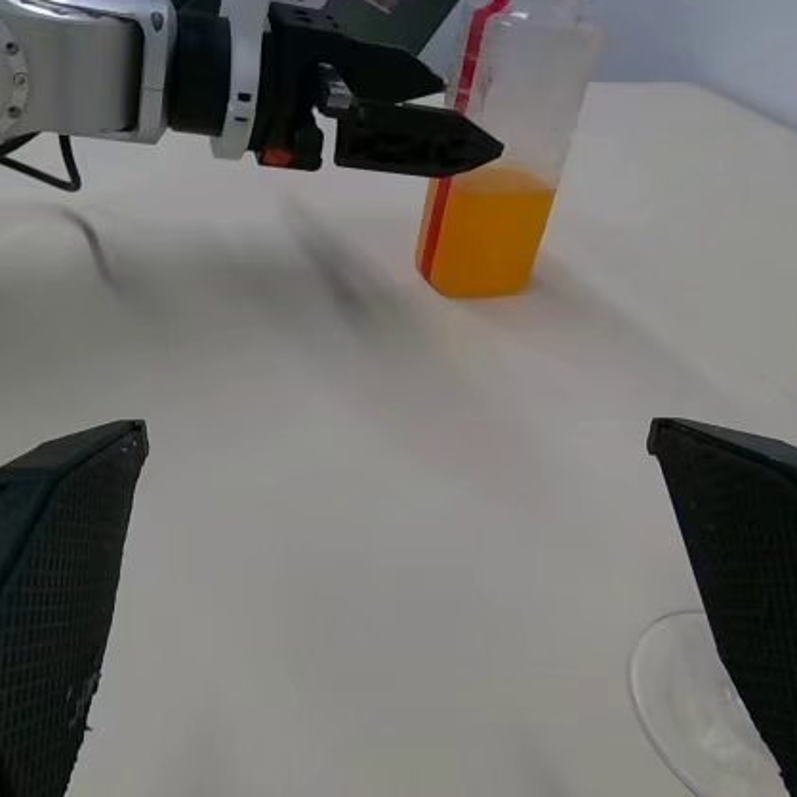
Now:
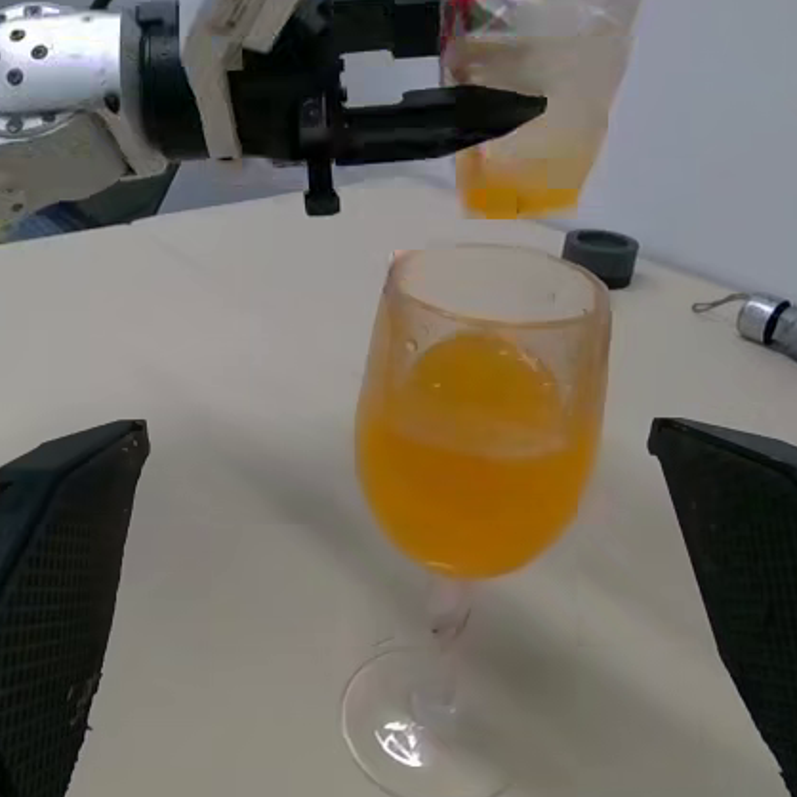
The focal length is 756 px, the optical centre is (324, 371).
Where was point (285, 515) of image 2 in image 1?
[467, 449]
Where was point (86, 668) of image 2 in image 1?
on the gripper
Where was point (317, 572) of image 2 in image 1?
[498, 528]
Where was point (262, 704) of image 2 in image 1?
[408, 675]
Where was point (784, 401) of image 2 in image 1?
out of view
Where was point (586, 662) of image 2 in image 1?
out of view
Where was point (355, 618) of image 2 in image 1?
[538, 598]
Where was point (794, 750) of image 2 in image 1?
on the gripper
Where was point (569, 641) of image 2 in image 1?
out of view
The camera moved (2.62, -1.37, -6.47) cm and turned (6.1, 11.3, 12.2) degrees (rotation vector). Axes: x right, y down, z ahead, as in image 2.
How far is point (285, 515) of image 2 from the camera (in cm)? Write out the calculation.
In image 1: (467, 449)
Lens distortion: small
With the camera's turn undone = (467, 449) rotated by (-6.1, -11.3, -12.2) degrees = (340, 513)
Parallax in x = 340 - 285 = 55 px
Pixels from centre = 340 - 324 = 16 px
Depth = (focal length · move right - pixels from centre · move ahead) / parallax = (756 · 2.62 - 16 · (-6.47)) / 55 = (1980.72 - (-103.52)) / 55 = 2084.24 / 55 = 37.9 cm
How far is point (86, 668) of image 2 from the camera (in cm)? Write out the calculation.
In image 1: it moves with the camera, so can't triangulate
Depth ≈ 8.0 cm
